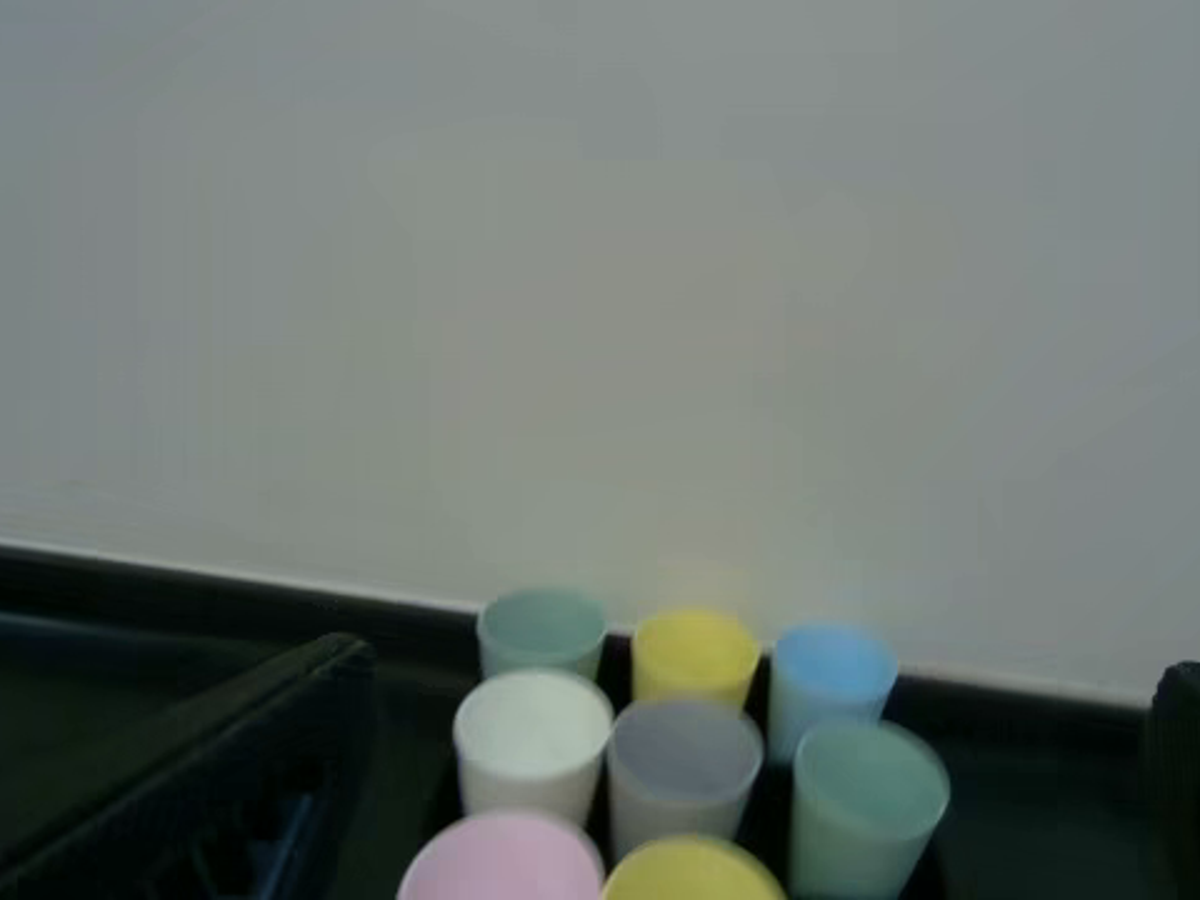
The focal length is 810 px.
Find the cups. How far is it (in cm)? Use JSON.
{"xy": [678, 758], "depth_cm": 43.7}
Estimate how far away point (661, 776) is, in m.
0.434
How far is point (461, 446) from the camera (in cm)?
53.1
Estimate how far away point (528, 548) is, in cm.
55.4
